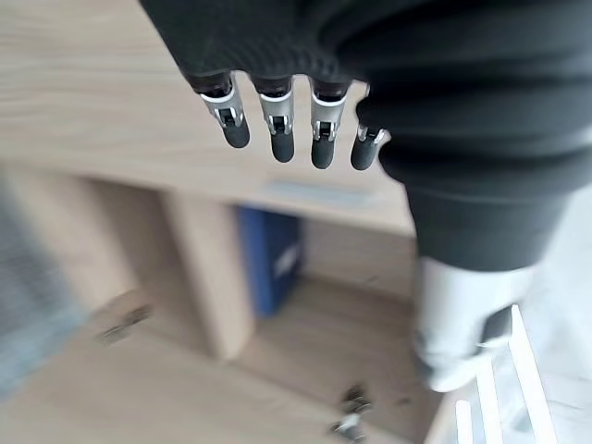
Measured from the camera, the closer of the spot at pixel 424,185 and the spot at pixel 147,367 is the spot at pixel 424,185.
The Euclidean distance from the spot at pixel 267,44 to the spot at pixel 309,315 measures 66.0 centimeters.
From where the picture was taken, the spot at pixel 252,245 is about 58.1 centimeters away.
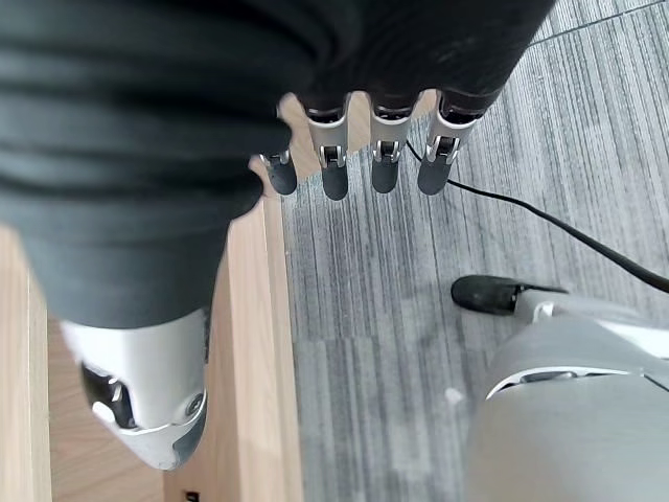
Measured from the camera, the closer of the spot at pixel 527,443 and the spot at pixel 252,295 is the spot at pixel 527,443.
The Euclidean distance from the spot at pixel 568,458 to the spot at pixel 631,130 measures 63.7 centimeters.
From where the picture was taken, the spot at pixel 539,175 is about 57.4 centimeters away.
